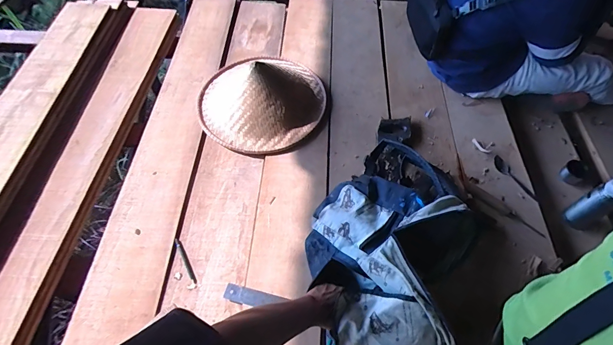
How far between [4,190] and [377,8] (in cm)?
136.1

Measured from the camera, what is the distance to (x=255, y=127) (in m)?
1.034

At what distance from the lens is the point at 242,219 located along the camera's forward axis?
3.042 feet

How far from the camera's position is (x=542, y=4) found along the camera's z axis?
2.726ft

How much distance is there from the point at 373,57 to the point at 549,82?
564 mm

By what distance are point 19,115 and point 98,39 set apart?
40.2 cm

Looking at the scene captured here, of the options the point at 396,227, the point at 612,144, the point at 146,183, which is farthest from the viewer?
the point at 612,144

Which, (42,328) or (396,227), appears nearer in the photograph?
(396,227)

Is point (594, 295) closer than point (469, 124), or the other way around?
point (594, 295)

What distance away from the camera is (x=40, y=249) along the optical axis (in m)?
0.894

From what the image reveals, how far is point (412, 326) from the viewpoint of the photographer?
612 mm

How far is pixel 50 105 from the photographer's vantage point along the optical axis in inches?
42.83

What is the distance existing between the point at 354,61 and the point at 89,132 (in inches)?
36.44

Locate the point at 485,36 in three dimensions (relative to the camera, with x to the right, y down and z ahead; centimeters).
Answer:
(50.5, -38.2, 94.4)

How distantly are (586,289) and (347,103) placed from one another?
81.8cm

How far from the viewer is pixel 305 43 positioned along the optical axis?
1285mm

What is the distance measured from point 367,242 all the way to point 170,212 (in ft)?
1.749

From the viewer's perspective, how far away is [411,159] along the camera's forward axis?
36.22 inches

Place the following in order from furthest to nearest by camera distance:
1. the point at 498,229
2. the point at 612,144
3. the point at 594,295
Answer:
the point at 612,144
the point at 498,229
the point at 594,295

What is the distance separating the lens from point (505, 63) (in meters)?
1.021

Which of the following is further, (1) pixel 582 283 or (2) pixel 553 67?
(2) pixel 553 67

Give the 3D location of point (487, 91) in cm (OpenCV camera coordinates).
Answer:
(59.4, -26.5, 110.0)

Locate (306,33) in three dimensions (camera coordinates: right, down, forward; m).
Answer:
(0.000, -0.538, 1.319)
